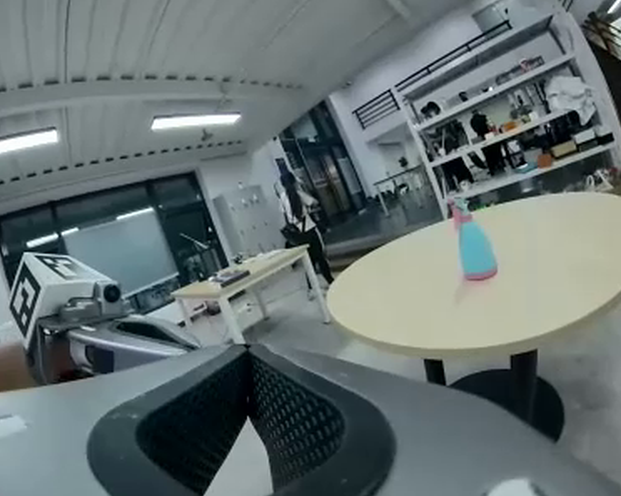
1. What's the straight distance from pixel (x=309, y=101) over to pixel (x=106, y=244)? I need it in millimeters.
Straight line: 3906 mm.
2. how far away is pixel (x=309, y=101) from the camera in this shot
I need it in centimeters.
About 355 cm from the camera.
